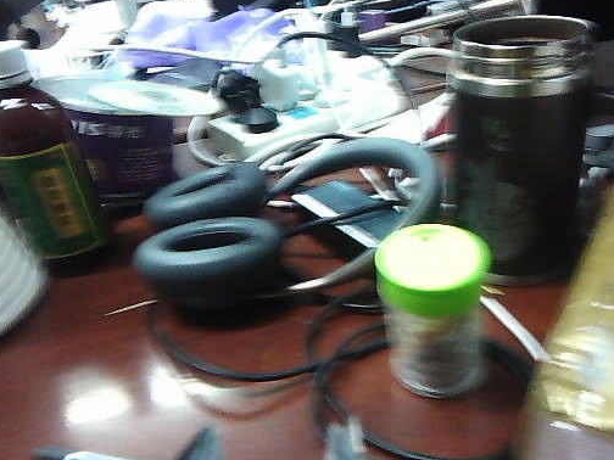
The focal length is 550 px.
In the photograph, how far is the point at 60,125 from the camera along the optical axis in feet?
1.336

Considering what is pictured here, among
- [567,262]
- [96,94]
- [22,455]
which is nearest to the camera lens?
[22,455]

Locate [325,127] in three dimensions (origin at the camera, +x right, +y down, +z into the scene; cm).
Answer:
(2.0, -10.9, 58.6)

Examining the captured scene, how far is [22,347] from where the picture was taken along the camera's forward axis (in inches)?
15.00

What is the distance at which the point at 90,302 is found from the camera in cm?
41.4

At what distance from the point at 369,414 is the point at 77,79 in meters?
0.424

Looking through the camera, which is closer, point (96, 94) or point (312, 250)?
point (312, 250)

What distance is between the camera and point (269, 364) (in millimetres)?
333

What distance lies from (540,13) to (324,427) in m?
0.286

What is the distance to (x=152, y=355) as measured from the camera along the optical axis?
35.6 centimetres

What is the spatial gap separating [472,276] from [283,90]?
40.1cm

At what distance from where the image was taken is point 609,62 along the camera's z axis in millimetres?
371

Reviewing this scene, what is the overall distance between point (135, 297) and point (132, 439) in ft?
0.435

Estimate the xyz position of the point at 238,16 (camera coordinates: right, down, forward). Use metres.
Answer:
(-0.104, -0.324, 0.843)

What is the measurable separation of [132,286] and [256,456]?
7.67 inches

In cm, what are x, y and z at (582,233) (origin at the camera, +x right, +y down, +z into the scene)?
(18.6, 0.2, 37.1)

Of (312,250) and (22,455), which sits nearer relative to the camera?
(22,455)

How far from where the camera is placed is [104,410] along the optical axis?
0.321 m

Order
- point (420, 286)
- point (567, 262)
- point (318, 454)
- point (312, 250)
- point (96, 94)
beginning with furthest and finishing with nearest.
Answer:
point (96, 94)
point (312, 250)
point (567, 262)
point (318, 454)
point (420, 286)

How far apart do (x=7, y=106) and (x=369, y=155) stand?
0.270m

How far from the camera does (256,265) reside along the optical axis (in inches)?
13.94

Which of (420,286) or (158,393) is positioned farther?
(158,393)

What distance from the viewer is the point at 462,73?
0.318m
